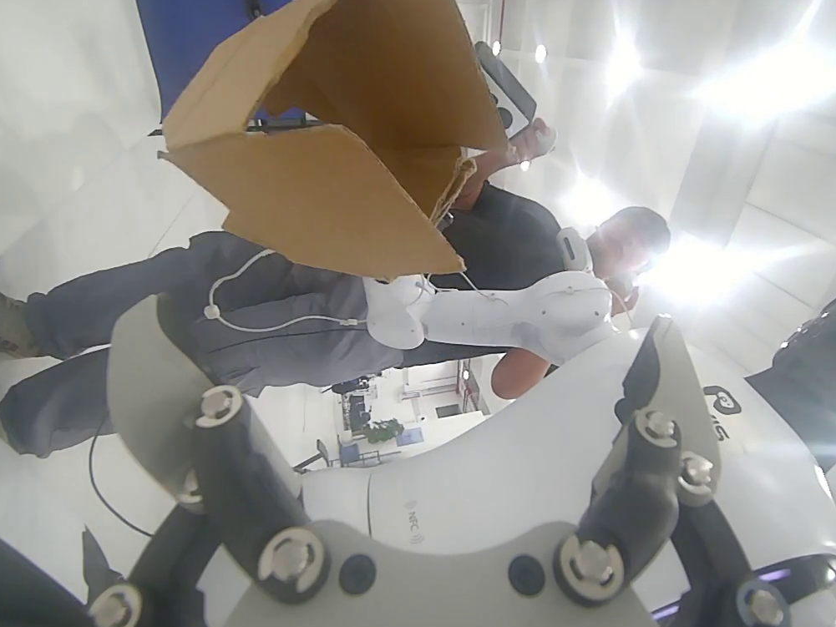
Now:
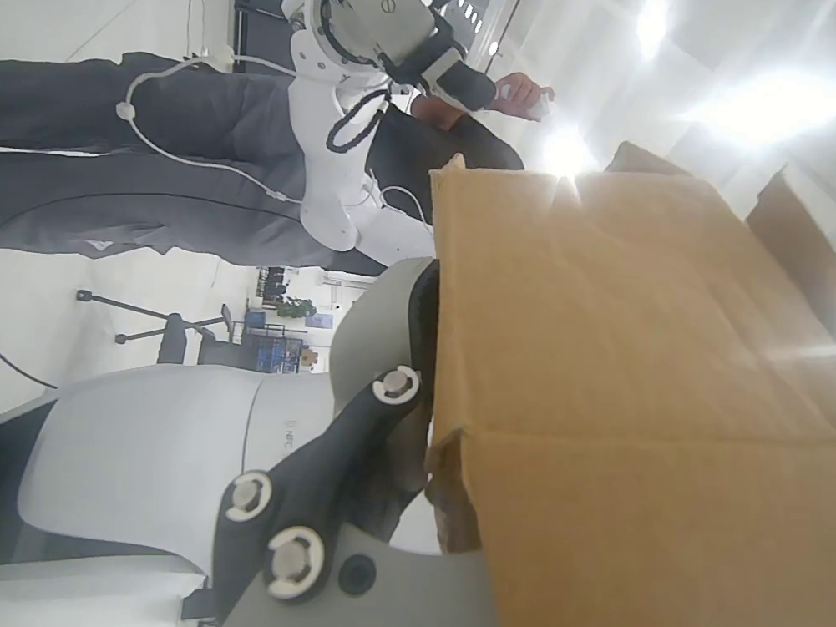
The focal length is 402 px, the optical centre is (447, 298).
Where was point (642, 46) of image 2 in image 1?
[617, 82]
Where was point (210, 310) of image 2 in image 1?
[307, 451]
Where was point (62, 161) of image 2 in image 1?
hidden
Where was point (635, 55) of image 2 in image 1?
[617, 93]
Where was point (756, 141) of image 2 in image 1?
[771, 117]
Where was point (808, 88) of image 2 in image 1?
[797, 50]
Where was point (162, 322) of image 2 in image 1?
hidden
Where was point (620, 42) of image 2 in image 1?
[599, 88]
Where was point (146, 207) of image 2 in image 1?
[234, 356]
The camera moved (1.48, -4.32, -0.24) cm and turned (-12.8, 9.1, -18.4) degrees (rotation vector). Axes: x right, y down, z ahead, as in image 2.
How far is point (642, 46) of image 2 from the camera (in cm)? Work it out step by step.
Match in image 1: (617, 82)
Lens distortion: too large to triangulate
Depth ≈ 496.9 cm
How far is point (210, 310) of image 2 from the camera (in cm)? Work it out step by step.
Match in image 1: (307, 451)
Lens distortion: small
Corrected for the turn = (307, 451) rotated by (12.8, -9.1, 18.4) degrees = (211, 301)
Shift in y = 301 − 310 = -9 px, too small to triangulate
Depth ≈ 369.1 cm
